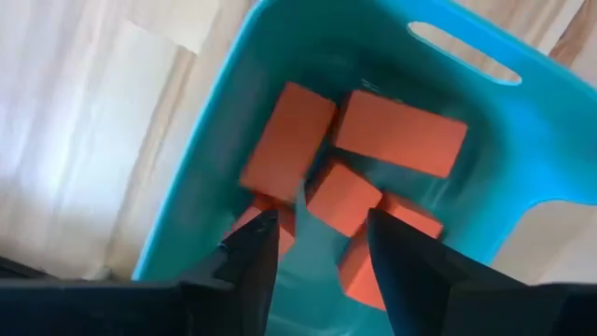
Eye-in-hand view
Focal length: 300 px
Find the true width of the small orange rectangular block @ x=393, y=132. Use centimetres. Use a full sentence.
Answer:
Side to side, the width of the small orange rectangular block @ x=393, y=132 is about 2.8 cm.
So how far is the small orange rectangular block @ x=393, y=132 from the orange-red block @ x=357, y=275 in centimetres? Use a full sentence.
Answer:
As the crow flies, the small orange rectangular block @ x=393, y=132 to the orange-red block @ x=357, y=275 is 8.3 cm.
If I'm looking through this camera, how far away is the small orange rectangular block @ x=393, y=132 in centimetres? Use a full sentence.
Answer:
The estimated depth of the small orange rectangular block @ x=393, y=132 from the camera is 14.8 cm.
